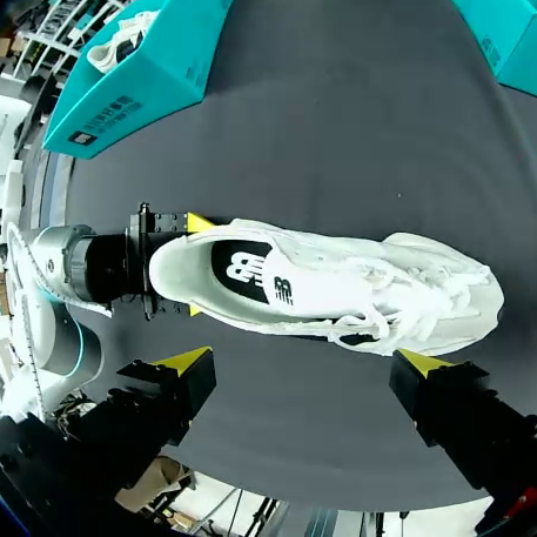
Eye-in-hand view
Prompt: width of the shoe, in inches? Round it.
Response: 3 in

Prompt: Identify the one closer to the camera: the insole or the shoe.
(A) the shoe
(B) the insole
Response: (A)

